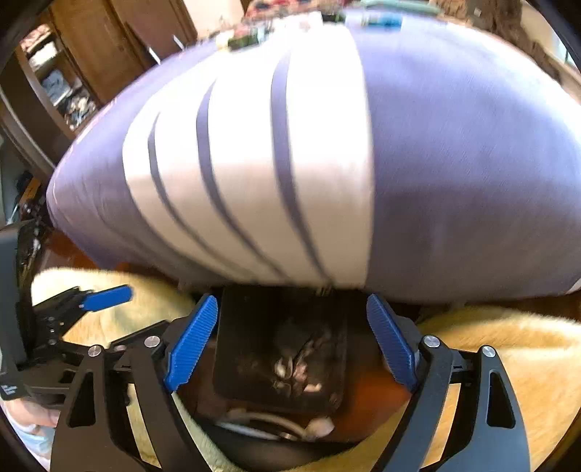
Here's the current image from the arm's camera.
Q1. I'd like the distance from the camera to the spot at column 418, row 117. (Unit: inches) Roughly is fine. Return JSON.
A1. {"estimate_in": 3}

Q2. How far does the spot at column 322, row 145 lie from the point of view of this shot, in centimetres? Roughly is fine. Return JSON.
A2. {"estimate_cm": 11}

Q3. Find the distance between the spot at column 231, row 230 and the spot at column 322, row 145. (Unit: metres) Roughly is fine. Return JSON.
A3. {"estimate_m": 0.10}

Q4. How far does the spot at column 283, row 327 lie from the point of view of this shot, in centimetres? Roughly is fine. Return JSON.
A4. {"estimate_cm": 30}

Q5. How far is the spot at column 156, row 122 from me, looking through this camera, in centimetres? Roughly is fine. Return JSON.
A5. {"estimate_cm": 14}

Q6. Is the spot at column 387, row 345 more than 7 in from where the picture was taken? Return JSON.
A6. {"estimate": false}

